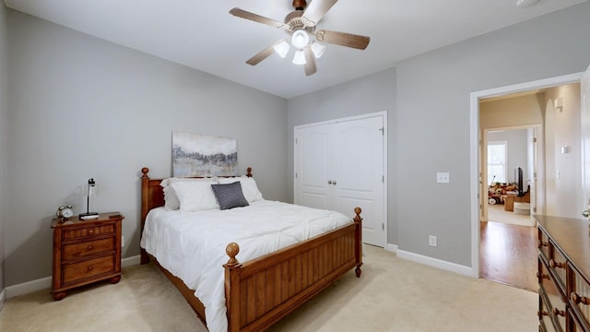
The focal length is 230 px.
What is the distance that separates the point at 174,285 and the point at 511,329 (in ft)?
9.50

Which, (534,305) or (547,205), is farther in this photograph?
(547,205)

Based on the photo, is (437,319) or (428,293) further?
(428,293)

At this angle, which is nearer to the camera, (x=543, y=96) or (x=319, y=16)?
(x=319, y=16)

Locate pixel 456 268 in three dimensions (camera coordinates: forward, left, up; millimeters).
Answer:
(2762, -1902, -1208)

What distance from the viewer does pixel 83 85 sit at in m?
2.63

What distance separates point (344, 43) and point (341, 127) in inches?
82.8

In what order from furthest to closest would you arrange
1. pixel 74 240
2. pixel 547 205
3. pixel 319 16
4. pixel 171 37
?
pixel 547 205, pixel 171 37, pixel 74 240, pixel 319 16

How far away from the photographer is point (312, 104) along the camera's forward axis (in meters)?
4.55

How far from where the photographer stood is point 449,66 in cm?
284

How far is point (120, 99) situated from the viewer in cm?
288

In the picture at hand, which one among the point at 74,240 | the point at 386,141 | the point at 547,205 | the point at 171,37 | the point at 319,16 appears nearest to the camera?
the point at 319,16

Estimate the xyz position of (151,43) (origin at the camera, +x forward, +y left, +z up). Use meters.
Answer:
(2.84, 1.73, 1.48)

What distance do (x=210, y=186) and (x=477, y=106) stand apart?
133 inches

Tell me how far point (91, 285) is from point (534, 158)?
7555 mm

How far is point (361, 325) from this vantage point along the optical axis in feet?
6.05

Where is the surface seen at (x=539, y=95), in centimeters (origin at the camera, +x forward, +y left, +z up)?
(454, -473, 136)

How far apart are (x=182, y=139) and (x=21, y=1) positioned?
1.89m

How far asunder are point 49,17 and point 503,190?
10.9 metres

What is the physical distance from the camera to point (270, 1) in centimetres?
209

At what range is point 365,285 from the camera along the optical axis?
246cm

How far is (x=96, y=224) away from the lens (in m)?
2.35

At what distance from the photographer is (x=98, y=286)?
2.40m
